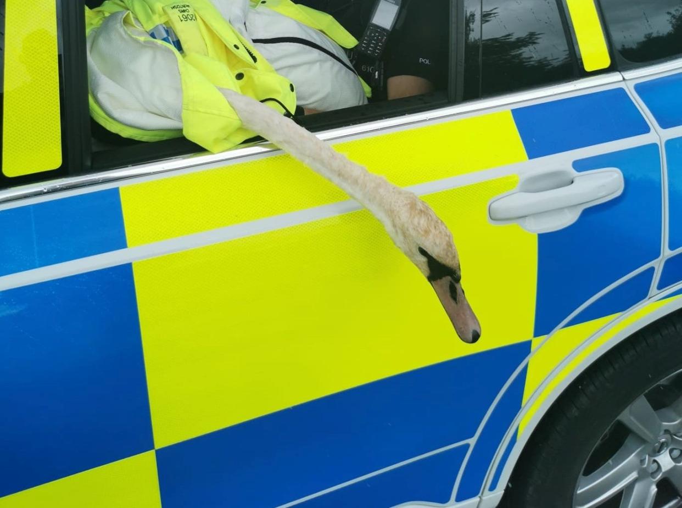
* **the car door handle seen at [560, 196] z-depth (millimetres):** 1487
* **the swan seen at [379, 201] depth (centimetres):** 140
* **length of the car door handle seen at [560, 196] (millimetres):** 213
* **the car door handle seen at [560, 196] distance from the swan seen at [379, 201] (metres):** 0.30
